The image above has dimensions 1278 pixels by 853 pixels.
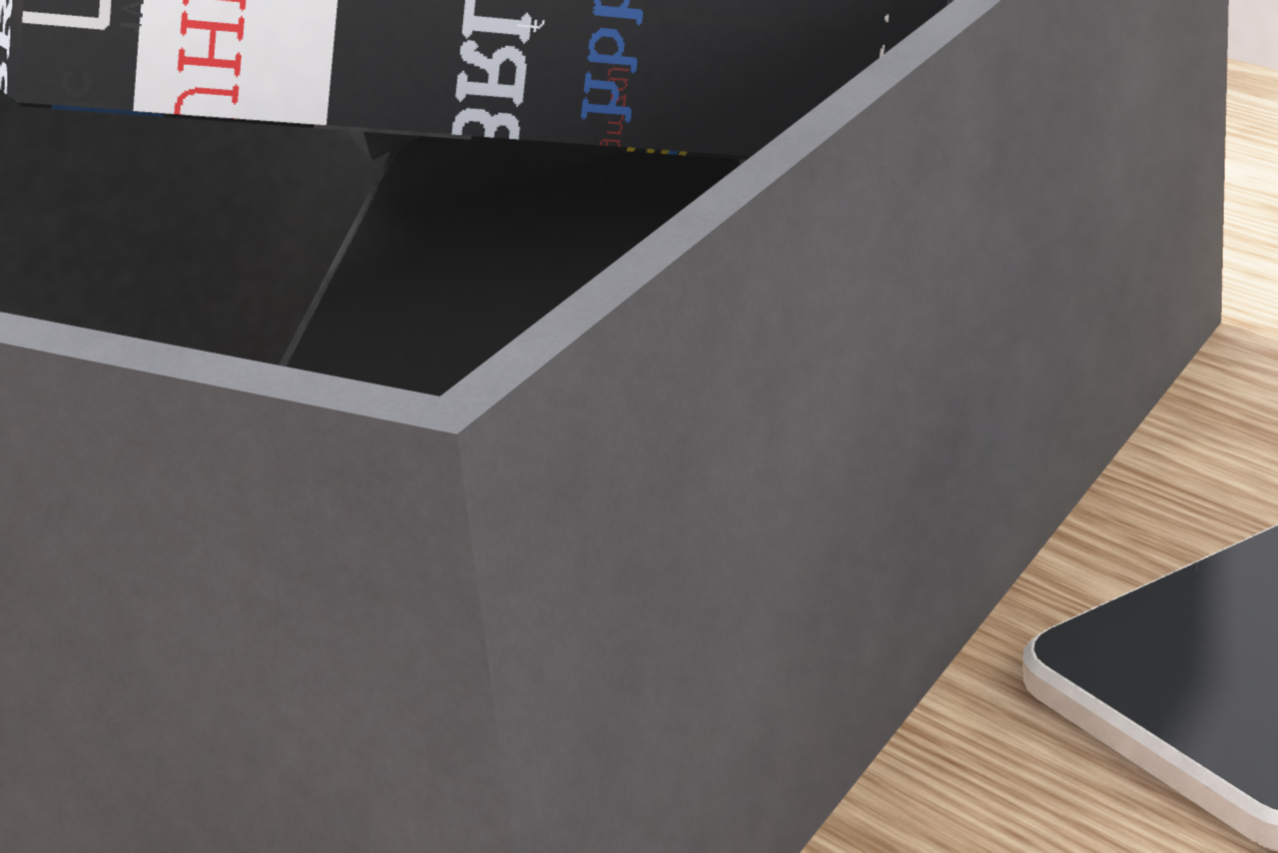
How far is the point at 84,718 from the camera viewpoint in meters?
0.375

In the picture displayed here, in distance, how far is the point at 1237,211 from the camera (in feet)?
2.115

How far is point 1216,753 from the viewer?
16.69 inches

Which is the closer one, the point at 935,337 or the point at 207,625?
the point at 207,625

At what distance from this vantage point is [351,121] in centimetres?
44.9

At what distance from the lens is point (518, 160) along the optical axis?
51.2 cm

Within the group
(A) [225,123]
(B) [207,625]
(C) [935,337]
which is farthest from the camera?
(A) [225,123]

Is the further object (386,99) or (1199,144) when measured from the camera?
(1199,144)

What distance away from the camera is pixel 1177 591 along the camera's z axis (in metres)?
0.470

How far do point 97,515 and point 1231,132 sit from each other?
0.428 meters

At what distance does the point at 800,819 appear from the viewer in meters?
0.421

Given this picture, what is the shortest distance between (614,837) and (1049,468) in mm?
170

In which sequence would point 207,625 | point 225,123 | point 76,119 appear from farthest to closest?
point 225,123, point 76,119, point 207,625

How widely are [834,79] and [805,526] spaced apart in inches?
4.62

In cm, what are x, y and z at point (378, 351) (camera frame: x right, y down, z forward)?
(-4.9, -1.4, 46.6)

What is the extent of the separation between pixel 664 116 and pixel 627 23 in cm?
1.9

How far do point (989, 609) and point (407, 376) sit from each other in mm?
122

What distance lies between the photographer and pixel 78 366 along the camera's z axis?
33.9 cm

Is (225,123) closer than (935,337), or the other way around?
(935,337)

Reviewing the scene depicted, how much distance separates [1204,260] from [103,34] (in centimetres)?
26.3

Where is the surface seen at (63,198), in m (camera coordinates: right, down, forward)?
(-0.120, -0.047, 0.519)

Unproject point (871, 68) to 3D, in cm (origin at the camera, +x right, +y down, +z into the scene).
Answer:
(3.8, -5.9, 41.3)

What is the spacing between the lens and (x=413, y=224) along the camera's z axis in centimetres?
49.4
